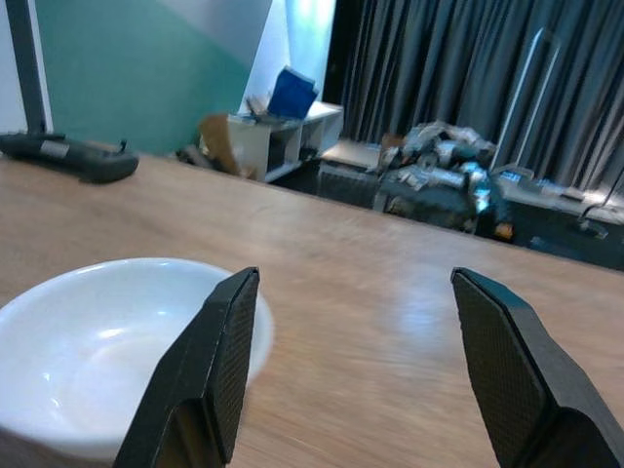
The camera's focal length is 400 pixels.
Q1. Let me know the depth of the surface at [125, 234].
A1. The surface at [125, 234] appears at a camera distance of 44.0 centimetres.

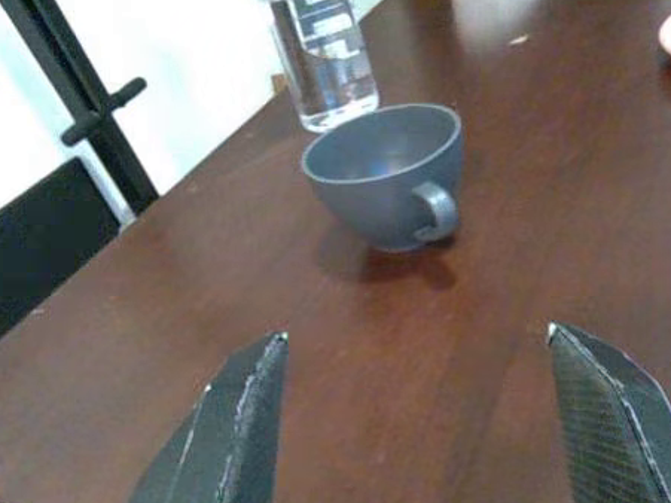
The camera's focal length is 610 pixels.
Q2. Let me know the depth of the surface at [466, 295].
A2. The surface at [466, 295] appears at a camera distance of 32.0 centimetres.

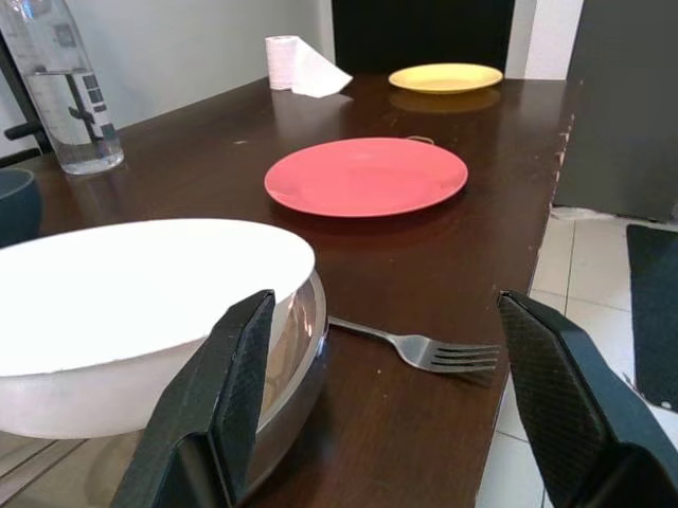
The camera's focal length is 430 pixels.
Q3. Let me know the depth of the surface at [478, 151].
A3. The surface at [478, 151] appears at a camera distance of 49.8 centimetres.

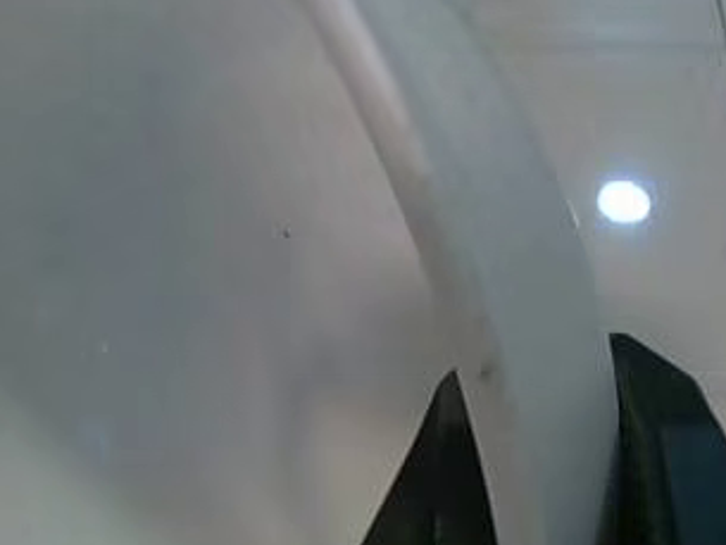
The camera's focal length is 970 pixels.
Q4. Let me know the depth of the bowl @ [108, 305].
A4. The bowl @ [108, 305] appears at a camera distance of 16.3 centimetres.

